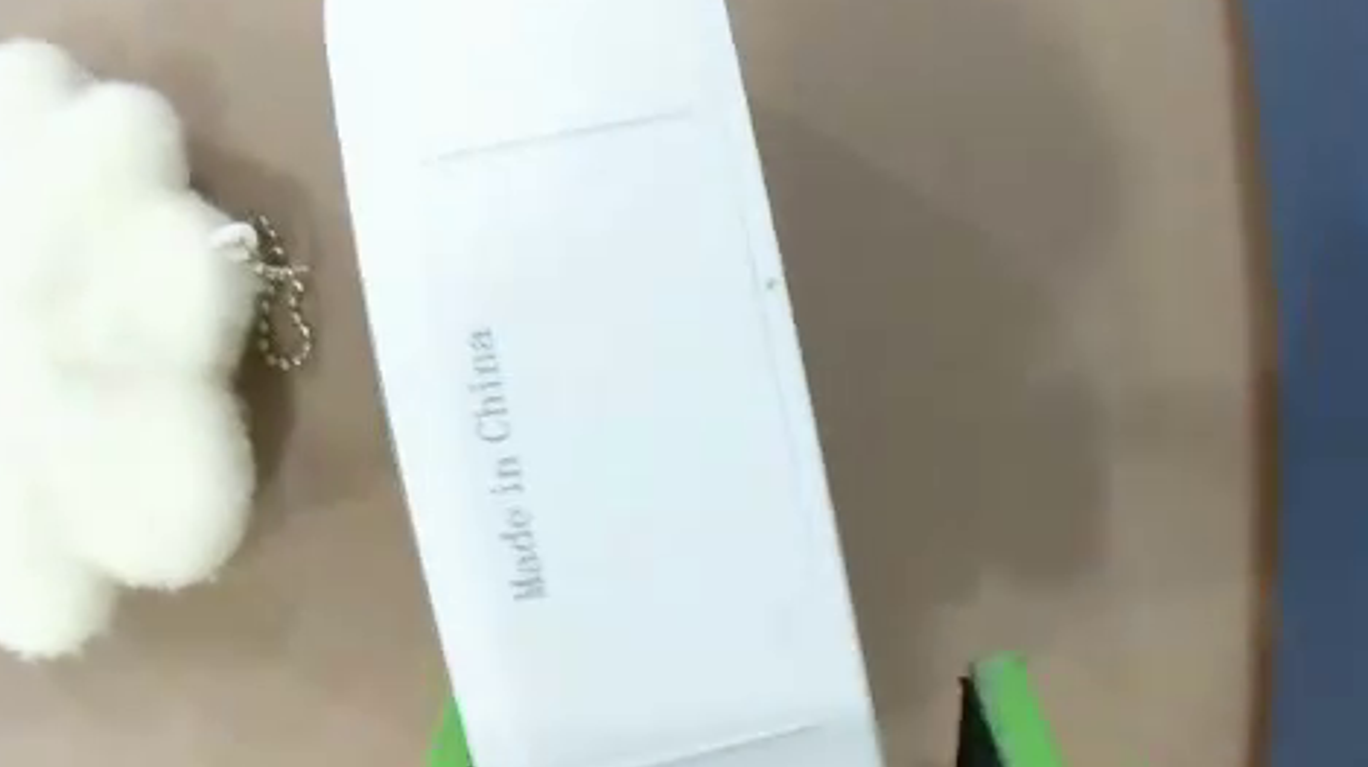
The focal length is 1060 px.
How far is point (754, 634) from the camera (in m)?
0.122
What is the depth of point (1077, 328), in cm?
19.4
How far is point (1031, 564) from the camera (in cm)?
19.5
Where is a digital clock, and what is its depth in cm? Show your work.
Pixel: (605, 392)
Edges: (403, 479), (809, 396)
Apparent size = √((809 - 403)² + (479 - 396)²) = 414 px
True size ≈ 4.8 cm
Depth = focal length × true size / apparent size = 1060 × 4.8 / 414 = 12.3 cm
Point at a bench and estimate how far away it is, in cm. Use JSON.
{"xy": [1039, 158], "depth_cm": 19.2}
